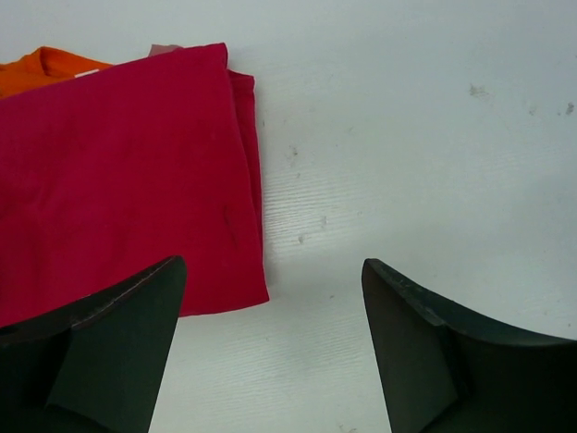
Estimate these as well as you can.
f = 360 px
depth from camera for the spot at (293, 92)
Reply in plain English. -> It's 36.9 centimeters away.
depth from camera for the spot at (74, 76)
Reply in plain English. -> It's 36.4 centimeters away.
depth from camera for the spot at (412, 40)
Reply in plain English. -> It's 37.1 centimeters away.
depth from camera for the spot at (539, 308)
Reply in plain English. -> It's 34.6 centimeters away.
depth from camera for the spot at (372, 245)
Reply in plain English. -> It's 35.5 centimeters away.
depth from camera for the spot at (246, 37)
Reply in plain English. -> It's 37.4 centimeters away.
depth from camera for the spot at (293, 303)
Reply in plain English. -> Somewhere near 35.1 centimeters.
